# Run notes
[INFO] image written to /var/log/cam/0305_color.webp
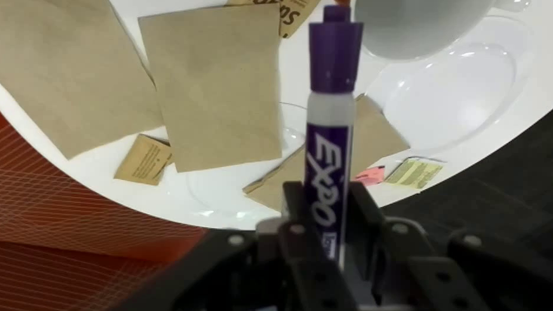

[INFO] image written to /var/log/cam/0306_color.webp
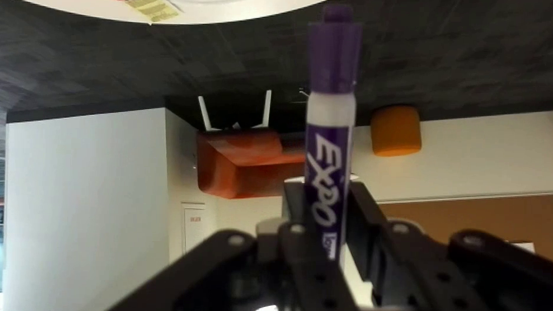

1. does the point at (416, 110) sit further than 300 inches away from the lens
Nope
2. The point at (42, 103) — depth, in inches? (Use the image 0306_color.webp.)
Roughly 137.4 inches
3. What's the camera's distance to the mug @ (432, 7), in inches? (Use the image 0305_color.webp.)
Roughly 12.3 inches
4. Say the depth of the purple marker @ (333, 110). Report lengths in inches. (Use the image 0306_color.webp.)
Roughly 5.8 inches
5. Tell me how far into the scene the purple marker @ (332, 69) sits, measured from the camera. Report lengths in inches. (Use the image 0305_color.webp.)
Roughly 5.4 inches
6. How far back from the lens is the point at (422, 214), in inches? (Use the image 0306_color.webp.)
Roughly 177.0 inches
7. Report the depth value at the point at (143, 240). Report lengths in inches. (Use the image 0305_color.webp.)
Roughly 42.2 inches
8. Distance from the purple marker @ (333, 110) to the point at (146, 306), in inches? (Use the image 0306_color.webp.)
Roughly 3.4 inches
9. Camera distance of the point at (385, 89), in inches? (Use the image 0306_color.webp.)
Roughly 144.4 inches
